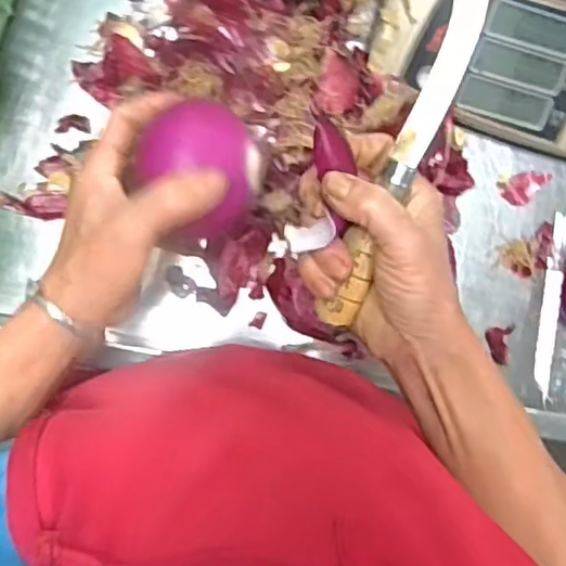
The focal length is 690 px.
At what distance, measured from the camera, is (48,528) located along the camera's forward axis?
0.235 meters

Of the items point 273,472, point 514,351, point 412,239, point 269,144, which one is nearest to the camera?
point 273,472

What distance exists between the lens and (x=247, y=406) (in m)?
0.326

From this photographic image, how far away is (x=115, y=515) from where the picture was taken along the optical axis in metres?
0.245

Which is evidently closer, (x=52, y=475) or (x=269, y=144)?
(x=52, y=475)

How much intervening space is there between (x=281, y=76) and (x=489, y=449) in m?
0.296

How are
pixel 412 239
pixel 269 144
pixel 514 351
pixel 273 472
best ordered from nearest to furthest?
pixel 273 472, pixel 412 239, pixel 269 144, pixel 514 351

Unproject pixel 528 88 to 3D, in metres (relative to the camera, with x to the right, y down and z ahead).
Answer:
(0.190, -0.150, 0.500)

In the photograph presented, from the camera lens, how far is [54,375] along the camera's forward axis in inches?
14.63

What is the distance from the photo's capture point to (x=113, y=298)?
366mm

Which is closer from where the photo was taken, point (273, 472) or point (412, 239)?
point (273, 472)

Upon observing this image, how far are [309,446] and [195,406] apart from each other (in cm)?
5.8

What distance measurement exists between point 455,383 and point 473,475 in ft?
0.153

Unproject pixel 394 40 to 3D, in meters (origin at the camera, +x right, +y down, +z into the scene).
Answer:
(0.084, -0.183, 0.491)

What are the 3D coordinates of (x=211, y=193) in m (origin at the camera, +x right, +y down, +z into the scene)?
(-0.035, -0.047, 0.346)

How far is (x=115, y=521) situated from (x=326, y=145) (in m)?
0.191

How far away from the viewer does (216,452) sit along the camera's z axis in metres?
0.282

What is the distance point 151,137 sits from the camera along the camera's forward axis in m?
0.371

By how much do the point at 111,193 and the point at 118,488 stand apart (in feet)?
0.549

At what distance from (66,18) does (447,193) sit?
330 millimetres

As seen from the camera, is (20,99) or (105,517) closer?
(105,517)

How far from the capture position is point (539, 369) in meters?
0.538

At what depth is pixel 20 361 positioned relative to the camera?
360mm
